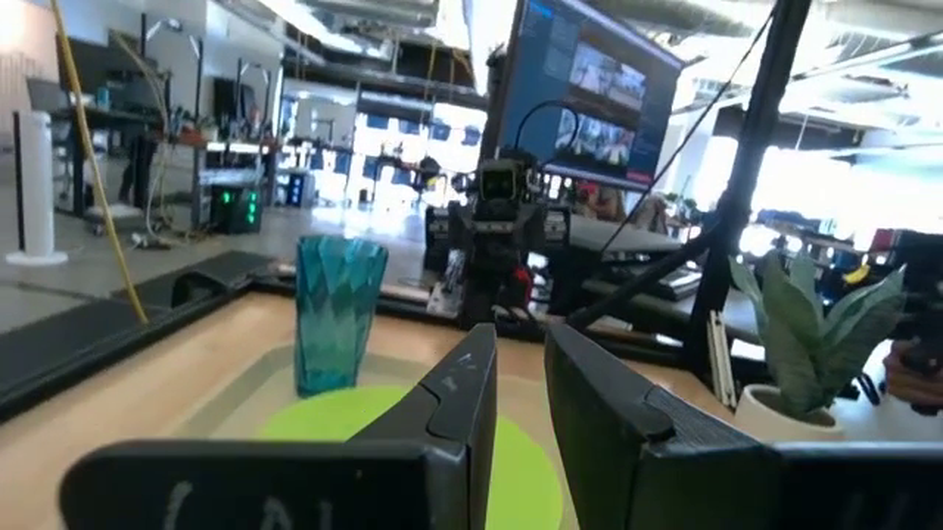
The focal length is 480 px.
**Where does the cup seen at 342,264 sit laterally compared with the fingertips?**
Left: 0.140 meters

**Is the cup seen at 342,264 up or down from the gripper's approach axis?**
Down

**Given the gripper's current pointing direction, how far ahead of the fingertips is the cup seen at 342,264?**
0.338 meters

